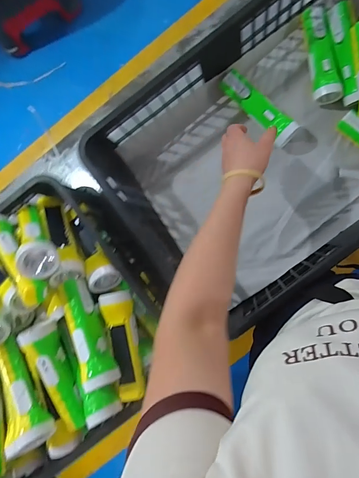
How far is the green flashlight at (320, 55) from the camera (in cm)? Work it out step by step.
Edge pixels: (315, 4), (329, 104)
Physical size ≈ 18.9 cm
Size in pixels = √((329 − 315)² + (104 − 4)²) = 101 px
Focal length ≈ 320 px
Depth = focal length × physical size / size in pixels = 320 × 18.9 / 101 = 59.9 cm
